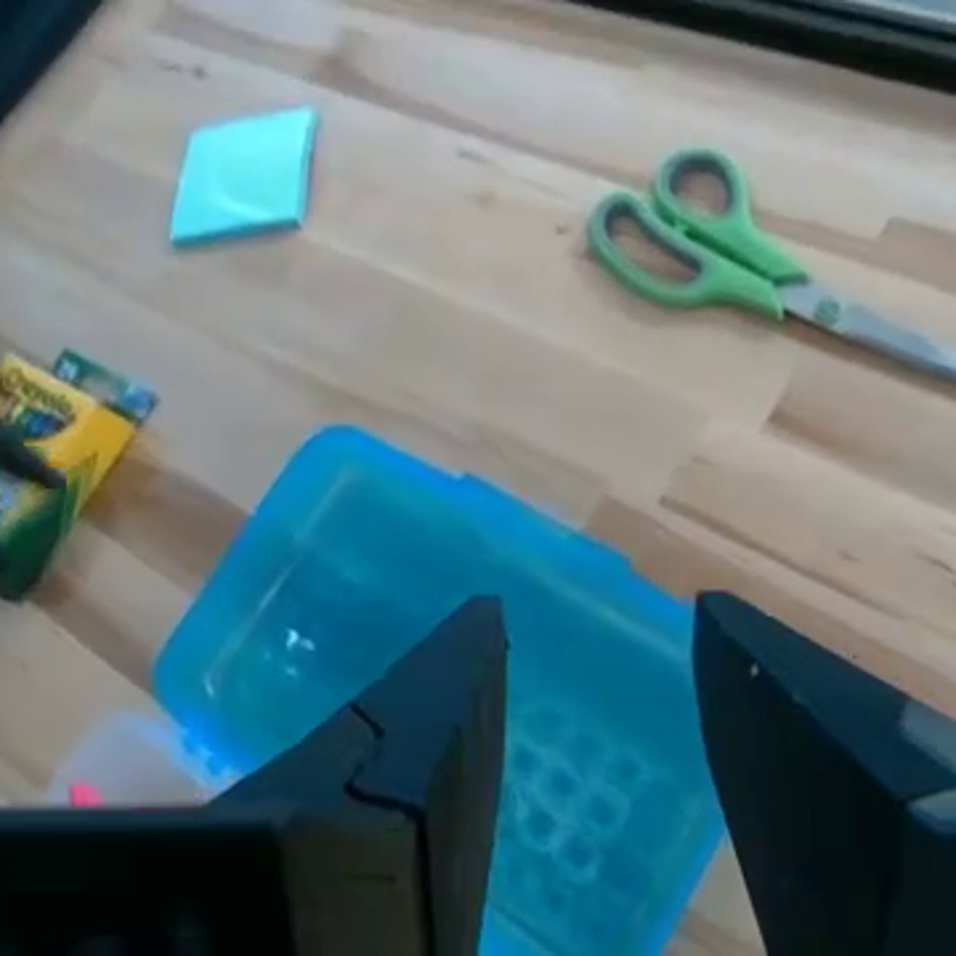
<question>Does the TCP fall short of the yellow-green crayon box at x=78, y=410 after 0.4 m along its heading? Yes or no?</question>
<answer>No</answer>
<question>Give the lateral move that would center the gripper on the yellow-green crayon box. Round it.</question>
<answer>0.23 m left</answer>
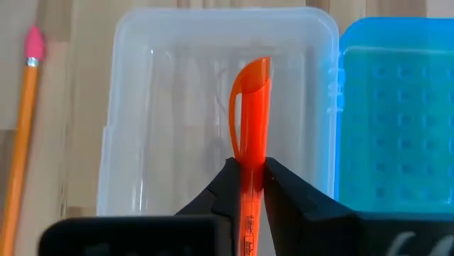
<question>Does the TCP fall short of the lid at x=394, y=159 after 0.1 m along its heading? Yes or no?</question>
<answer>No</answer>
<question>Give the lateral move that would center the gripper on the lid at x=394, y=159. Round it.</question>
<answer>0.10 m right</answer>
